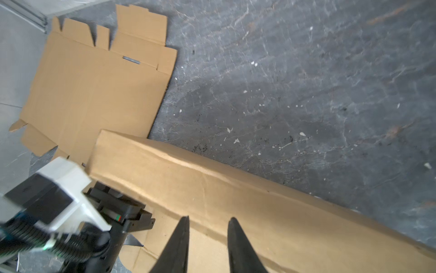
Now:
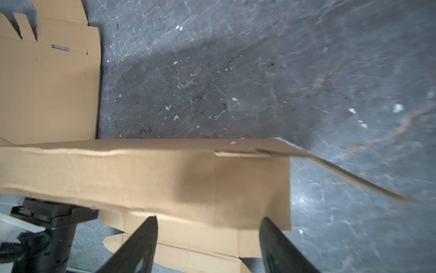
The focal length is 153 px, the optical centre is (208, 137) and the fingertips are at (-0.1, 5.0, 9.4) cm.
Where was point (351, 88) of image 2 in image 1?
[425, 144]
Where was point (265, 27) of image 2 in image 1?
[339, 77]
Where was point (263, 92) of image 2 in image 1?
[333, 133]
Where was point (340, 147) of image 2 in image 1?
[416, 200]
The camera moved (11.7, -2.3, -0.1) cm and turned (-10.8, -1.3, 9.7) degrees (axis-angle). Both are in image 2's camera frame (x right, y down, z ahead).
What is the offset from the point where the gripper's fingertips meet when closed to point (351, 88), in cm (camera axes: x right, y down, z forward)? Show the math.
Match in image 1: (425, 144)
Lens distortion: small
Corrected for the turn = (425, 144) rotated by (10.8, 1.3, -9.7) degrees = (439, 75)
Parallax in x = 439 - 351 = 88 px
Pixels from centre = 439 - 208 = 231 px
Depth = (focal length * move right - pixels from centre * move ahead) / parallax = (153 * 11.7 - 231 * (-0.1)) / 88 = (1790.1 - (-23.1)) / 88 = 1813.2 / 88 = 20.6 cm
Right of the camera: about 19.3 cm
Down from the camera: about -6.2 cm
Offset = (right, down, depth) - fingertips = (19.3, -6.2, 20.6) - (-0.1, 5.0, 9.4) = (19.4, -11.2, 11.2) cm
Between the fingers? no
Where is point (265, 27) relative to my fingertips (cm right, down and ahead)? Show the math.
Match in image 1: (339, 77)
Lens distortion: small
Corrected for the turn = (339, 77) rotated by (10.8, 1.3, -9.7) degrees = (345, 13)
Parallax in x = 345 - 265 = 80 px
Pixels from centre = 345 - 208 = 137 px
Depth = (focal length * move right - pixels from centre * move ahead) / parallax = (153 * 11.7 - 137 * (-0.1)) / 80 = (1790.1 - (-13.7)) / 80 = 1803.8 / 80 = 22.5 cm
Right of the camera: about 8.4 cm
Down from the camera: about -15.2 cm
Offset = (right, down, depth) - fingertips = (8.4, -15.2, 22.5) - (-0.1, 5.0, 9.4) = (8.5, -20.2, 13.1) cm
Between the fingers? no
